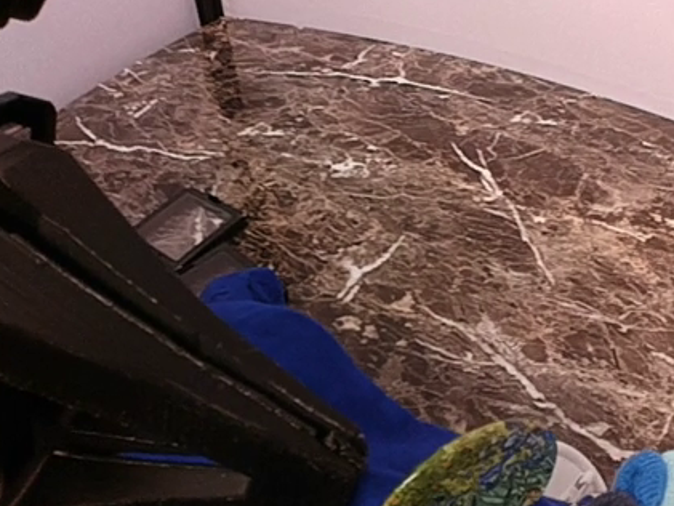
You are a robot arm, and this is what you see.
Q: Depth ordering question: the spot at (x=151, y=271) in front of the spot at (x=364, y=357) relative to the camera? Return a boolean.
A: true
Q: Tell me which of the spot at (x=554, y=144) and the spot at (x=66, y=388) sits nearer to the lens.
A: the spot at (x=66, y=388)
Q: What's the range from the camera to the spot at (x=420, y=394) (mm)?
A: approximately 286 millimetres
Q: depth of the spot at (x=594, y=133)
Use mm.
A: approximately 452 millimetres
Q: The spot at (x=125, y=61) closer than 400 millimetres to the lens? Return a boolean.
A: false
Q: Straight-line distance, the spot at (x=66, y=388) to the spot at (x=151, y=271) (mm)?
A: approximately 24 millimetres
